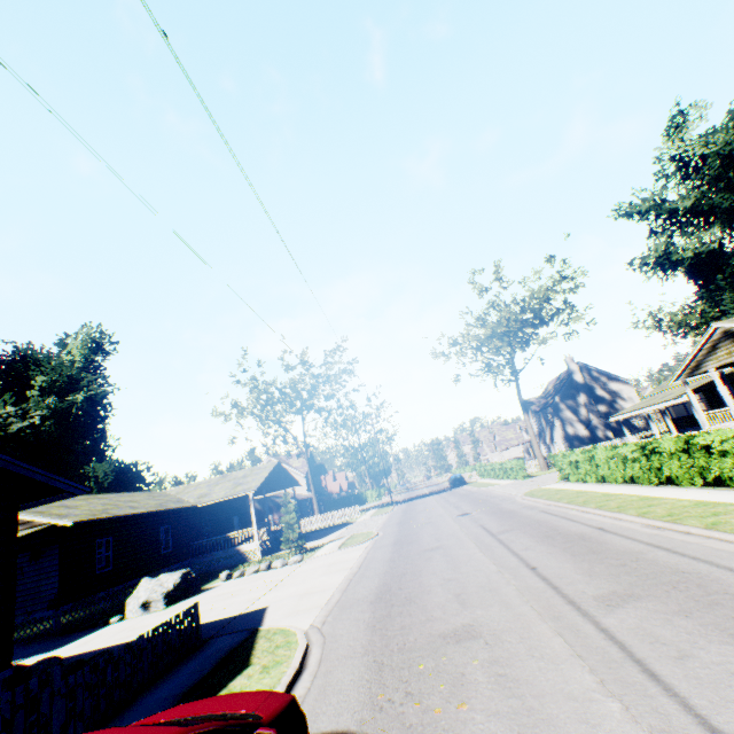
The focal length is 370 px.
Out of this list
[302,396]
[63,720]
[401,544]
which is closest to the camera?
[63,720]

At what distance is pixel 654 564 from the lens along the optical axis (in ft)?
24.0

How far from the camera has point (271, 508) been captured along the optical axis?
47156 millimetres

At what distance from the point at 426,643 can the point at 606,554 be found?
508cm

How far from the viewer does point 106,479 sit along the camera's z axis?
5909 centimetres

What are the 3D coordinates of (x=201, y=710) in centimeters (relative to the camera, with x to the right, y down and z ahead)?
(-165, 342, 365)

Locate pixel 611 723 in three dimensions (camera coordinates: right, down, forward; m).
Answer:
(2.46, 3.58, 3.69)

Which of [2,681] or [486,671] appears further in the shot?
[2,681]

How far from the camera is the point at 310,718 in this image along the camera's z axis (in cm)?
512

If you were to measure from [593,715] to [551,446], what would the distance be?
52425 mm

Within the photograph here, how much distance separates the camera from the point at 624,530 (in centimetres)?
1016

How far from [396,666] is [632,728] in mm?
3416

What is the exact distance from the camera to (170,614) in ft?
47.3

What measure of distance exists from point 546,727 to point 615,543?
276 inches

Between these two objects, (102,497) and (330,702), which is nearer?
(330,702)

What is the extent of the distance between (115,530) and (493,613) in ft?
69.5

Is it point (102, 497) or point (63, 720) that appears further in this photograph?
point (102, 497)

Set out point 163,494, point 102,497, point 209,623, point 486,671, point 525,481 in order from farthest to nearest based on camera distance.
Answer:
point 525,481 → point 163,494 → point 102,497 → point 209,623 → point 486,671

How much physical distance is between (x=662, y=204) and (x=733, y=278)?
45.1 ft

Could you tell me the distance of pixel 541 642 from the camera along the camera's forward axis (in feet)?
18.0

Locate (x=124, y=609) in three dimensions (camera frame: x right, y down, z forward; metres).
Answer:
(-12.14, 12.14, 18.38)

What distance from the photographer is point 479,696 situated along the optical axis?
4621 millimetres

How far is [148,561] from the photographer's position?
71.4 ft
